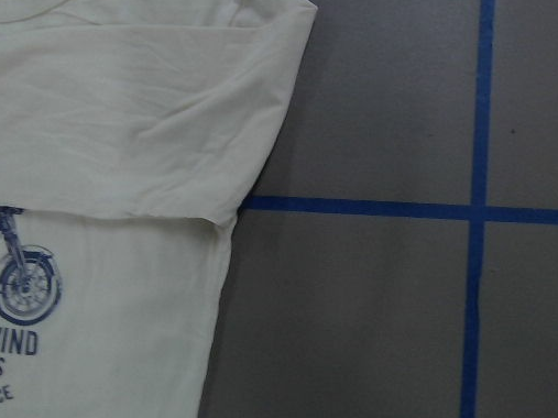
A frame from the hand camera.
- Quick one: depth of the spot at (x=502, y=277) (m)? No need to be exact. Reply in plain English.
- Somewhere near 0.33 m.
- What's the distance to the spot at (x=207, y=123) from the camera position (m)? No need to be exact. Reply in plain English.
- 0.35 m or so.
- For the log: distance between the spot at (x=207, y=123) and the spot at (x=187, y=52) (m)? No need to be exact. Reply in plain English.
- Around 0.05 m, point to point.
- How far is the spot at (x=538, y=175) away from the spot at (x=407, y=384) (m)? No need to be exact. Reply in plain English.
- Roughly 0.16 m in a straight line.
